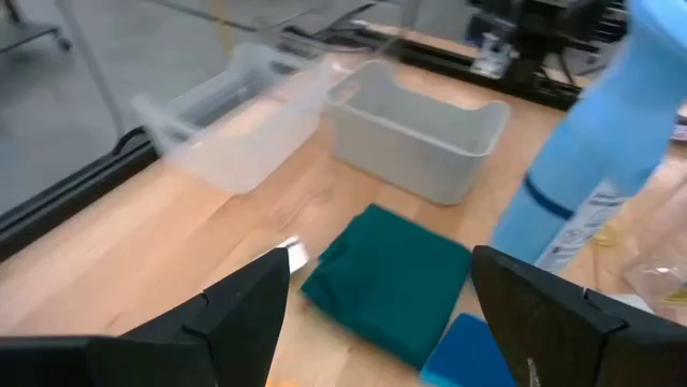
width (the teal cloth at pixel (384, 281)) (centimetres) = 11.8
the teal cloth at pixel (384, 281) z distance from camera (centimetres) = 30.6
